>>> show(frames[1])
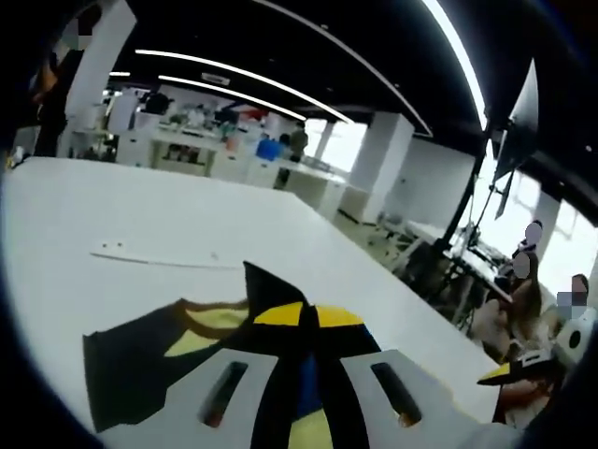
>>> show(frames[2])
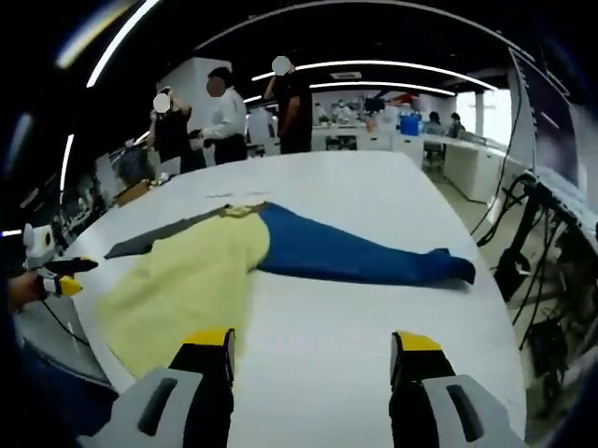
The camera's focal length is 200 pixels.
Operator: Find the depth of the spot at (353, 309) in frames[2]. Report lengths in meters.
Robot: approximately 0.21 m
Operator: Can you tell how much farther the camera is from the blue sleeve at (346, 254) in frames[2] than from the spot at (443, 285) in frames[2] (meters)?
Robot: approximately 0.07 m
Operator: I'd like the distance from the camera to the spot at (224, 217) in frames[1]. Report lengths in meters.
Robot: approximately 0.51 m
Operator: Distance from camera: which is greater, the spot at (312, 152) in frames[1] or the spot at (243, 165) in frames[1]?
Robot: the spot at (312, 152) in frames[1]
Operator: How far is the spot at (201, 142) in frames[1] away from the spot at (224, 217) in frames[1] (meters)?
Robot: approximately 2.14 m
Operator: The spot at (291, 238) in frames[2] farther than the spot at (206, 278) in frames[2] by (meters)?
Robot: approximately 0.06 m
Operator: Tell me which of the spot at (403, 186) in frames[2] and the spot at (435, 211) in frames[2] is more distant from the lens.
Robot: the spot at (403, 186) in frames[2]
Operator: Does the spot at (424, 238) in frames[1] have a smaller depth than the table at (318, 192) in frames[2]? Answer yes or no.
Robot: no
